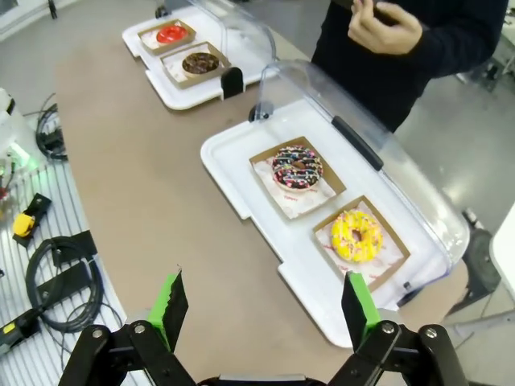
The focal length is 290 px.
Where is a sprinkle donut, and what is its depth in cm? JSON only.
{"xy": [298, 168], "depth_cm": 52.7}
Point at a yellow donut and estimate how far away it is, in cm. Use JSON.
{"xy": [356, 239], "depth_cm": 48.1}
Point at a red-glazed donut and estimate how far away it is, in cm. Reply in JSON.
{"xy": [170, 34], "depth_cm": 71.2}
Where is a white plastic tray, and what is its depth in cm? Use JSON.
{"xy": [317, 285], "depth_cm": 45.8}
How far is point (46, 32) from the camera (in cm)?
221.0
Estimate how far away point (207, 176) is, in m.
0.548
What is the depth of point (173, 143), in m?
0.579
